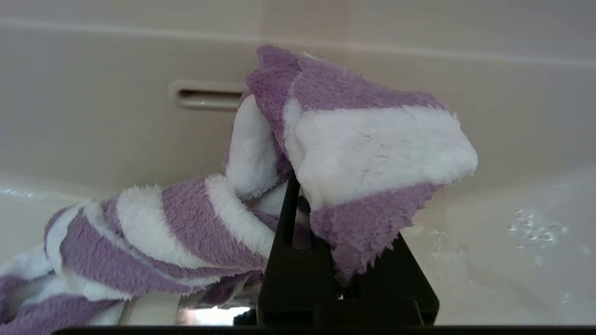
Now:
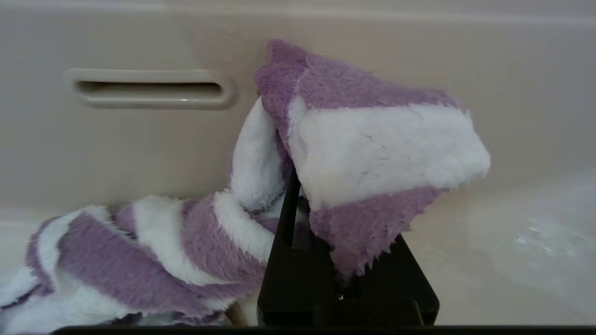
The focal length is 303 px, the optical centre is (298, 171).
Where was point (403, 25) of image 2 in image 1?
[425, 55]
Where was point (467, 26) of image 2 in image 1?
[472, 58]
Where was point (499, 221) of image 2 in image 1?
[491, 210]
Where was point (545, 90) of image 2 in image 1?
[529, 107]
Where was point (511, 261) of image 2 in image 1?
[500, 242]
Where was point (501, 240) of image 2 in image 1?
[492, 225]
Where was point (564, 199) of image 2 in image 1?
[543, 193]
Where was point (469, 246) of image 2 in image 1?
[466, 230]
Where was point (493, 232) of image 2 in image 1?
[486, 219]
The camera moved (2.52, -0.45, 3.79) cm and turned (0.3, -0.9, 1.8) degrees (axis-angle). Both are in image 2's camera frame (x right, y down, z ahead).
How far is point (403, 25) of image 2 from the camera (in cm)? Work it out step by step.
In image 1: (425, 55)
Lens distortion: small
With the camera's turn undone = (425, 55) rotated by (-0.3, 0.9, -1.8) degrees = (427, 52)
Parallax in y = 52 - 25 = 27 px
Pixels from centre = 52 - 171 = -119 px
Depth = (focal length * move down - pixels from centre * move ahead) / parallax = (303 * (-0.45) - (-119) * 3.79) / 27 = (-136.35 - (-451.01)) / 27 = 314.66 / 27 = 11.7 cm
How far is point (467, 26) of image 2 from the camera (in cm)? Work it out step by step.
In image 1: (472, 58)
Lens distortion: small
With the camera's turn undone = (472, 58) rotated by (-0.3, 0.9, -1.8) degrees = (474, 53)
Parallax in y = 53 - 26 = 27 px
Pixels from centre = 53 - 171 = -118 px
Depth = (focal length * move down - pixels from centre * move ahead) / parallax = (303 * (-0.45) - (-118) * 3.79) / 27 = (-136.35 - (-447.22)) / 27 = 310.87 / 27 = 11.5 cm
